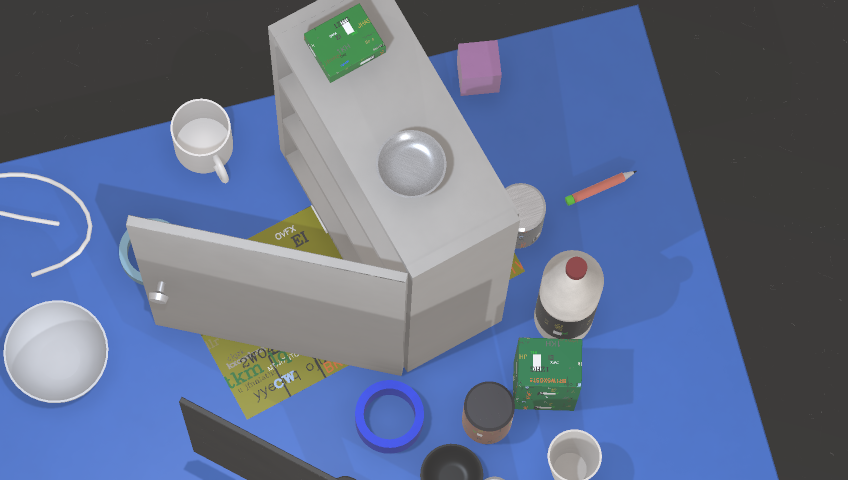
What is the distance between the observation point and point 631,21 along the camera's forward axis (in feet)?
15.89

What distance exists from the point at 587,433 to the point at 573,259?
11.47 inches

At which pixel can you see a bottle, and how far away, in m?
(568, 295), 4.468 m

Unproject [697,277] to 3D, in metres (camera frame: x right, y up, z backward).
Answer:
(0.411, -0.056, -4.745)

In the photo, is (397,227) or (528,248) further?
(528,248)

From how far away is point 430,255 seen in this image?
412.8 cm

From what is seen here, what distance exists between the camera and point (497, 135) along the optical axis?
188.74 inches

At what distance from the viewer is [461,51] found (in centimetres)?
473.3

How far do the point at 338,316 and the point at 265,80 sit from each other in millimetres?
1183

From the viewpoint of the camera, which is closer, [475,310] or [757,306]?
[475,310]

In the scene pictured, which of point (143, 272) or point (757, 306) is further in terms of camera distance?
point (757, 306)

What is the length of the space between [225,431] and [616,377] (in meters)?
0.72

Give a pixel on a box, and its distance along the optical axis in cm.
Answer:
(344, 43), 416.8 cm

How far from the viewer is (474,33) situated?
5.53 m

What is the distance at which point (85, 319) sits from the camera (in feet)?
15.34

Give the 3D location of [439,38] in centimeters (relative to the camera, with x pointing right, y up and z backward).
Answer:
(2.7, 35.2, -552.7)

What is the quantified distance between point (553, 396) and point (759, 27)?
119.4 centimetres

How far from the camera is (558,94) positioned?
4.81 meters

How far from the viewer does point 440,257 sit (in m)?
4.13
